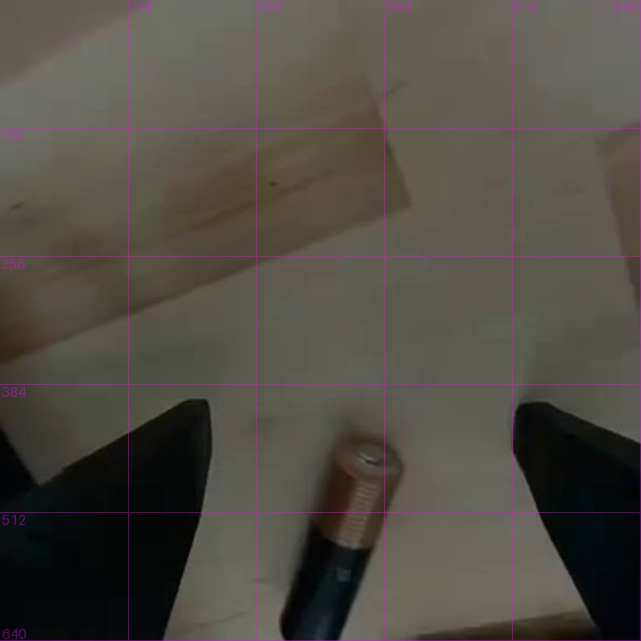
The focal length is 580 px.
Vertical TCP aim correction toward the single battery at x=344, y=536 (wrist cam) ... down
